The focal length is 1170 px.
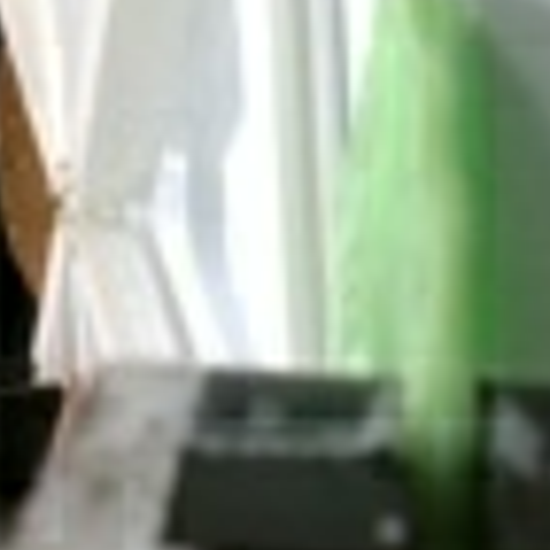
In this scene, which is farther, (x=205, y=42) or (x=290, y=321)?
(x=205, y=42)

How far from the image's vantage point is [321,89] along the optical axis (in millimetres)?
121

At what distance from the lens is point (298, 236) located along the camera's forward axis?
123mm

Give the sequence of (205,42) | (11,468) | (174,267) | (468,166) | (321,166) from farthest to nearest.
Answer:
(11,468) → (174,267) → (205,42) → (321,166) → (468,166)

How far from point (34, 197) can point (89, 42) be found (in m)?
0.16

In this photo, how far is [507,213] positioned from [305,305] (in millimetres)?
53

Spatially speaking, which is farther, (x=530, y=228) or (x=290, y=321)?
(x=290, y=321)

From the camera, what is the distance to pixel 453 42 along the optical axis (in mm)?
69

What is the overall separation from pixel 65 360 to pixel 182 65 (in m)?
0.12

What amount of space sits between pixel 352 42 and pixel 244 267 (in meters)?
0.06

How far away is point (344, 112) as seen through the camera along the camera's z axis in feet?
0.40

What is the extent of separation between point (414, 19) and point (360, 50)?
0.05 m

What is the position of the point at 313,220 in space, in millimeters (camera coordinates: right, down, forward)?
(4, -6, 123)

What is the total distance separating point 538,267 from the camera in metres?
0.07

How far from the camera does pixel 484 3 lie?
7.4 centimetres

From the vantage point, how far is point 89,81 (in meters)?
0.16

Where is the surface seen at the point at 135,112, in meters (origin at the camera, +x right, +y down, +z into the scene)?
(-0.019, -0.022, 0.164)

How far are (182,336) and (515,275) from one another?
0.331 ft

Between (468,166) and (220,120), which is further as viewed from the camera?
(220,120)

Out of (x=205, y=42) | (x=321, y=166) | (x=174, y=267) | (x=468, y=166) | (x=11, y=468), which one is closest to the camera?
(x=468, y=166)

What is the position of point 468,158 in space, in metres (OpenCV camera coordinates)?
(0.011, -0.006, 0.064)

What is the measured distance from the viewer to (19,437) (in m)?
0.69

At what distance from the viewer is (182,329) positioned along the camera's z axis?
17.1 centimetres
